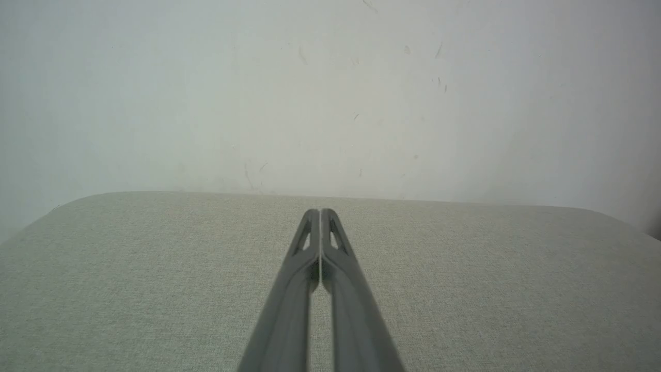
Input: Does pixel (392, 143) lie farther from the camera than pixel (553, 349)? (Y/N)
Output: Y
Input: Which is farther from the spot the photo was taken from, pixel (523, 187) or pixel (62, 140)?
Output: pixel (523, 187)
Input: Given 95 cm, is pixel (54, 169) nearer the camera than that? (Y/N)
Output: Y
Input: checking depth order, pixel (111, 333) or pixel (451, 26) nearer the camera?
Output: pixel (111, 333)
Input: Roughly how far is pixel (392, 143) from pixel (62, 140) in the actual scene in cm?
Output: about 73.4 cm
